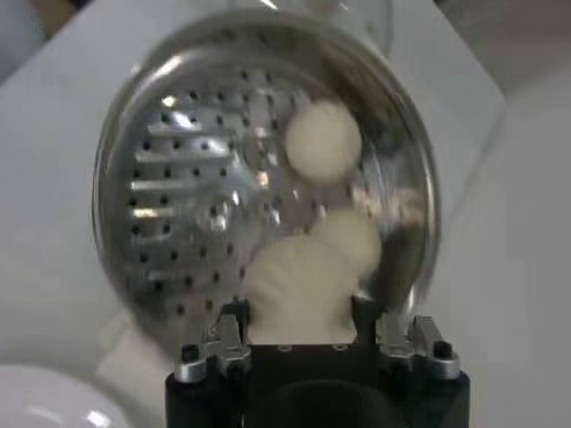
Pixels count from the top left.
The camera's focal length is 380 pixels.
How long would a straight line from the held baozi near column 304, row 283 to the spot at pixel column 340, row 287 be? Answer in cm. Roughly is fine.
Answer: 2 cm
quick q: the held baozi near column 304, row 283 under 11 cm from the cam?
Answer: No
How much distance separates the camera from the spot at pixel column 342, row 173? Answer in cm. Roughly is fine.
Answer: 36 cm
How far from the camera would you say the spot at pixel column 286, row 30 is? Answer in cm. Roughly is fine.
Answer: 31 cm
